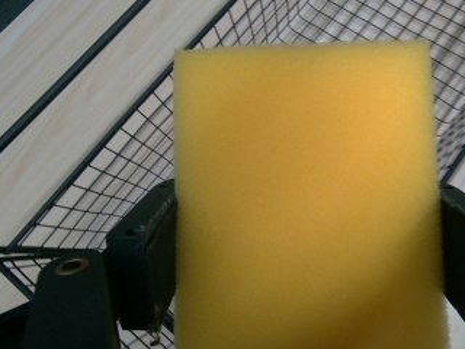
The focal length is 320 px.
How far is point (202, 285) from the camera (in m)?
0.080
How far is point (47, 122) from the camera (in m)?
0.251
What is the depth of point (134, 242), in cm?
6.4
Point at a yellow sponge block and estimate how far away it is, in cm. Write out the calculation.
Position in the image: (307, 197)
Endpoints: (176, 198), (437, 195)
Size in the image = √((437 − 176)² + (198 − 195)²) = 261 px
True size ≈ 6.8 cm
Depth = focal length × true size ÷ size in the image = 320 × 6.8 ÷ 261 = 8.3 cm
